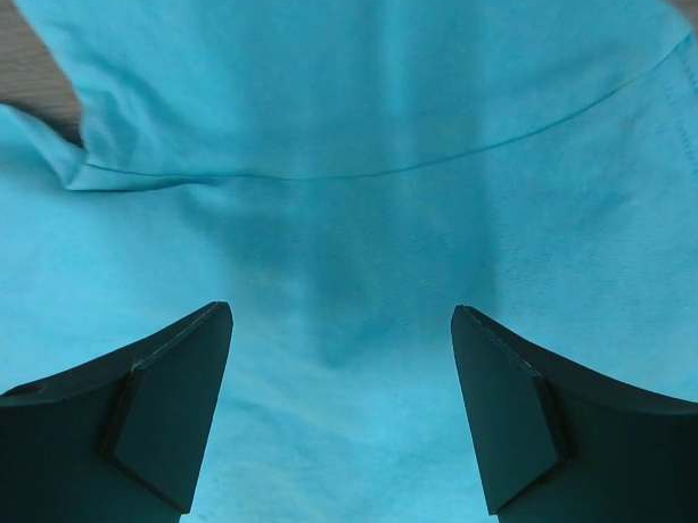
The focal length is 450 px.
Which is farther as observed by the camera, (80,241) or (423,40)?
(80,241)

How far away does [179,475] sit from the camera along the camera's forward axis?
0.11m

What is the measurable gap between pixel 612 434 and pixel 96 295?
227mm

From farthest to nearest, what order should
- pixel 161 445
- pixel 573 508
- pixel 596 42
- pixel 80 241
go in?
pixel 80 241 > pixel 596 42 > pixel 161 445 > pixel 573 508

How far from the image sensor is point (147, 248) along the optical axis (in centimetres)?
20.5

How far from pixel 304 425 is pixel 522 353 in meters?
0.15

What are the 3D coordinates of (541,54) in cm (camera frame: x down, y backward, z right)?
(-7.2, -15.4, 6.7)

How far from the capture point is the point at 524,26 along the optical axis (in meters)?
0.15

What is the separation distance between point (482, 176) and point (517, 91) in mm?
32

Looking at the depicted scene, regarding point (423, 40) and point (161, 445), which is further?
point (423, 40)

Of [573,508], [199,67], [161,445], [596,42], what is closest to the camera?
[573,508]

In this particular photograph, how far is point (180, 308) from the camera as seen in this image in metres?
0.21

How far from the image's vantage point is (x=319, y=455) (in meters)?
0.23

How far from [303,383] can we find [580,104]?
0.545ft

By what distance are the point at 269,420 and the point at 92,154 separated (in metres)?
0.15

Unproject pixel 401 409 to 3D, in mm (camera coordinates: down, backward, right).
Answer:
(71, -212, 25)

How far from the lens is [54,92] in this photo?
0.19 meters

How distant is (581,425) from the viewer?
0.07 m

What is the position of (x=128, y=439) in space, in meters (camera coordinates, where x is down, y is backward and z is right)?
(0.033, -0.082, -0.041)

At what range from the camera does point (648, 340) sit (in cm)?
18.2

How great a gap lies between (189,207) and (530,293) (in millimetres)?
149

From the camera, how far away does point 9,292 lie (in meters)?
0.23

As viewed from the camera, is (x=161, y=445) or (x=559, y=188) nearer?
(x=161, y=445)
